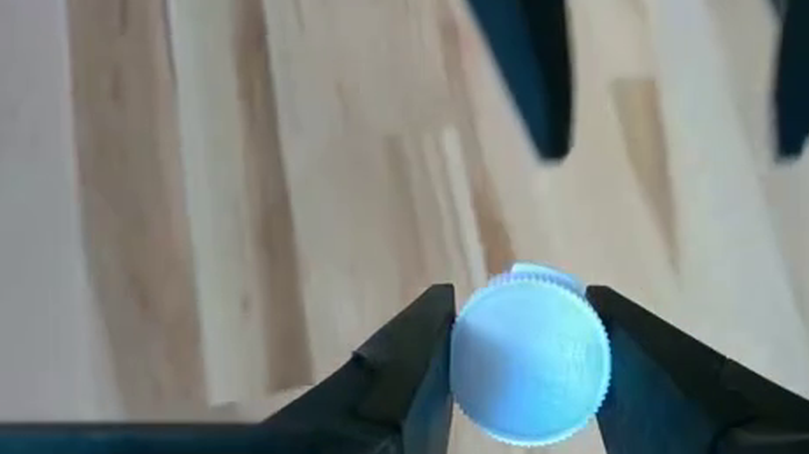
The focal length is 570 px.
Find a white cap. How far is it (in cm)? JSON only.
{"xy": [530, 344], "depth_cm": 8.7}
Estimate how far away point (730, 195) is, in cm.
33.4
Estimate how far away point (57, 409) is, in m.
0.23
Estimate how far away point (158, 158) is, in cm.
26.2
